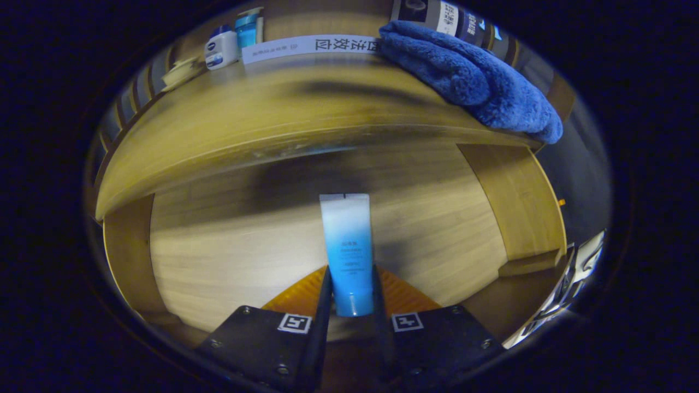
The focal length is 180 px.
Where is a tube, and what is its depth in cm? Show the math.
Pixel: (347, 245)
Endpoints: (327, 256), (373, 252)
Apparent size = √((373 − 327)² + (256 − 252)²) = 46 px
True size ≈ 3.6 cm
Distance from the camera = focal length × true size ÷ apparent size = 180 × 3.6 ÷ 46 = 14.1 cm
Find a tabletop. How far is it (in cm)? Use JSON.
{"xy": [246, 120], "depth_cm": 6.2}
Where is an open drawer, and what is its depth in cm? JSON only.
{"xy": [218, 245], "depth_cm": 14.2}
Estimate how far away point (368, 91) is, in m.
0.079
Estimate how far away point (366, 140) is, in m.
0.070
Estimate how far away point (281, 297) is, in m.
0.087
